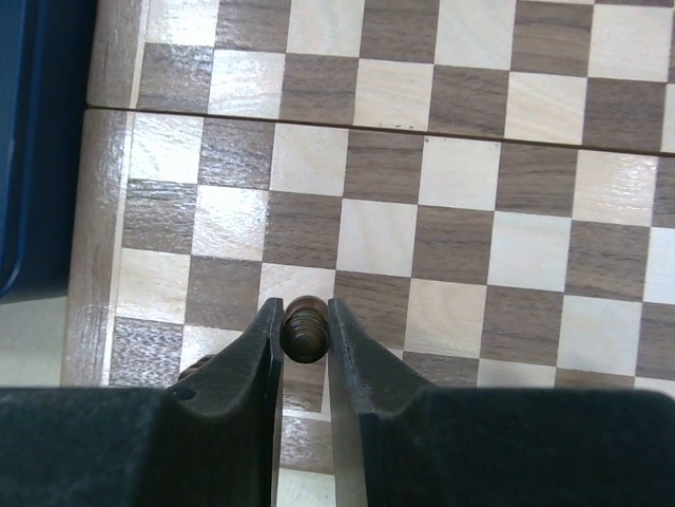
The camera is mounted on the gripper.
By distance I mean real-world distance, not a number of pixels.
Q: distance between point (x=74, y=144) and point (x=488, y=265)?
7.1 inches.
How much distance separates the camera from point (x=74, y=144)?
7.4 inches.
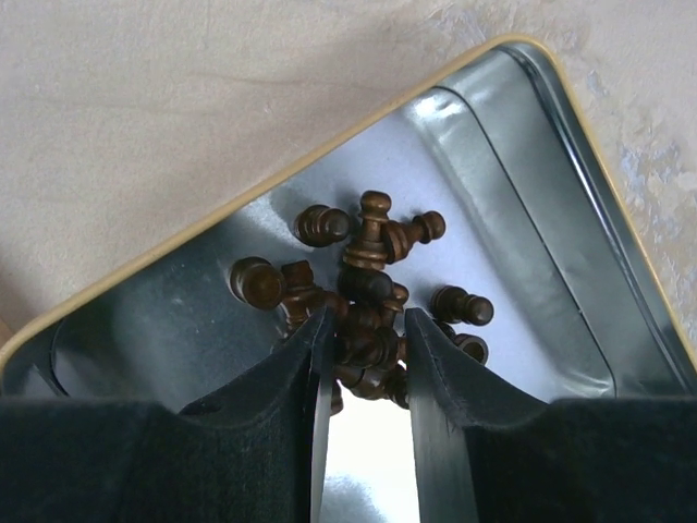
Q: distance between point (x=313, y=278) and point (x=463, y=150)?
3.4 inches.
How much distance separates the camera from point (x=313, y=278)?
6.4 inches.
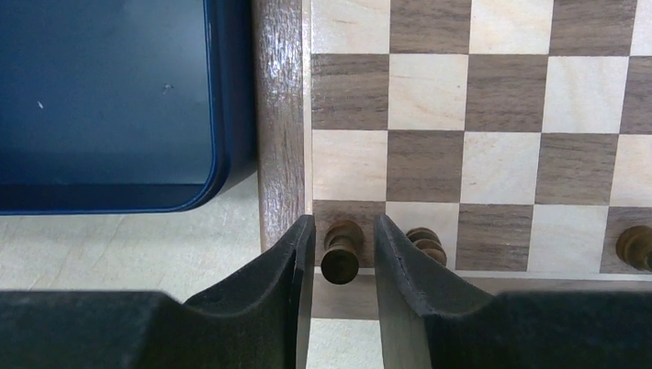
Q: distance between point (x=350, y=115) and point (x=342, y=310)?
3.4 inches.
How much distance separates the camera from point (x=19, y=251)?
8.5 inches.
